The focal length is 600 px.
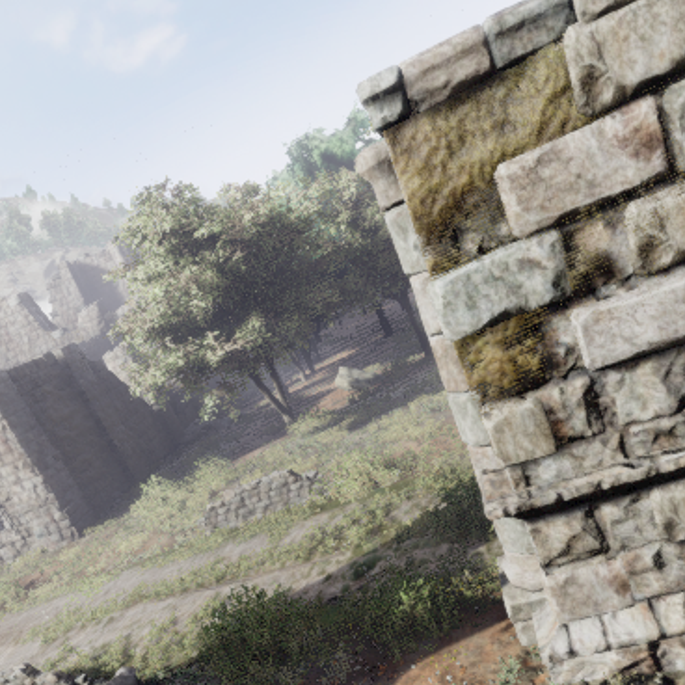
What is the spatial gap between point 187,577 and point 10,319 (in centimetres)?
3281

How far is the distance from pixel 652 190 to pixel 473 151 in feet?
4.60

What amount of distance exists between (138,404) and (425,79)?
2494 cm

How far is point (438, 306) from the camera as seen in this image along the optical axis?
5.19m

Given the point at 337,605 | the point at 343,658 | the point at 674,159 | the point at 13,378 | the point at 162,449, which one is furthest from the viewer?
the point at 162,449

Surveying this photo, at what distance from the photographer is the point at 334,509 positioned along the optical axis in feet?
40.7

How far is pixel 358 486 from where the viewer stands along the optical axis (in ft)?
43.1

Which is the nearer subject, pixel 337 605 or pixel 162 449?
pixel 337 605

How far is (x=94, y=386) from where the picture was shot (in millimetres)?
23535

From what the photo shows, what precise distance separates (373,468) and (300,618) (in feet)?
16.4

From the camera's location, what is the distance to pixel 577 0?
182 inches

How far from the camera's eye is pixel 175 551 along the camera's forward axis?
13.7m

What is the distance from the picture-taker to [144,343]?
1767cm

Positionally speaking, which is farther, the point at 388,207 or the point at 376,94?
the point at 388,207

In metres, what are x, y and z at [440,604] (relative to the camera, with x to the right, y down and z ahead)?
(1.35, 3.62, 7.76)

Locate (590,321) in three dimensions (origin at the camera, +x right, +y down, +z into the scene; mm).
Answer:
(2057, -145, 5045)

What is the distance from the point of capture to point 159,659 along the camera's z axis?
360 inches

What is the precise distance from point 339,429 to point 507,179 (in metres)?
14.1

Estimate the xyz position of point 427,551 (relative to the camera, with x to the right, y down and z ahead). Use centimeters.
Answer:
(137, 342, 926)

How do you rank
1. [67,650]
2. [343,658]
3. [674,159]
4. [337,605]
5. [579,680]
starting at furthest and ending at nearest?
[67,650] > [337,605] > [343,658] > [579,680] > [674,159]

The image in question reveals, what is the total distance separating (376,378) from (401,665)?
18087 millimetres

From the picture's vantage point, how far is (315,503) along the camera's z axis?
527 inches

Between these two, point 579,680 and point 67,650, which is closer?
point 579,680
